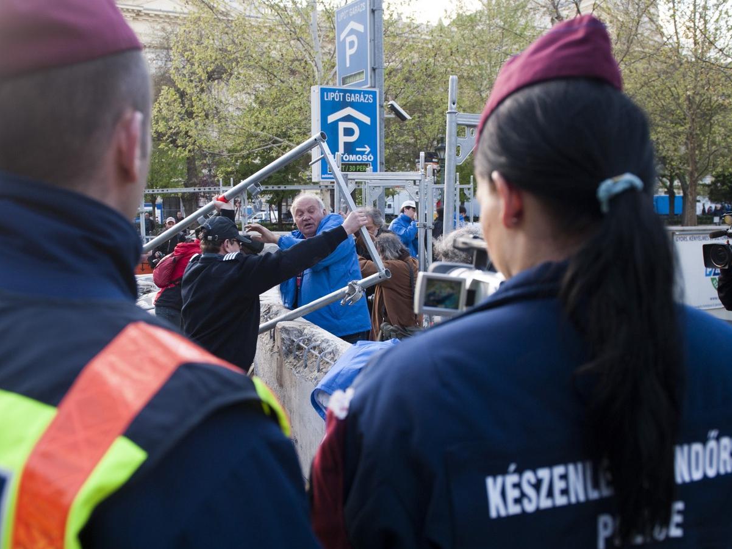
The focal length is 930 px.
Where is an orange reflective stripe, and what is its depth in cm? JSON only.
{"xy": [94, 424], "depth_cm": 80.7}
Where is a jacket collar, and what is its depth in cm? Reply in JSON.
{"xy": [36, 240], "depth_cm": 91.3}
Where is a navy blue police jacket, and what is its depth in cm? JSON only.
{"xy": [59, 333], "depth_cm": 85.3}
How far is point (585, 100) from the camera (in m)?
0.992
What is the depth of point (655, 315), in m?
0.957
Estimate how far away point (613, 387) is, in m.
0.937
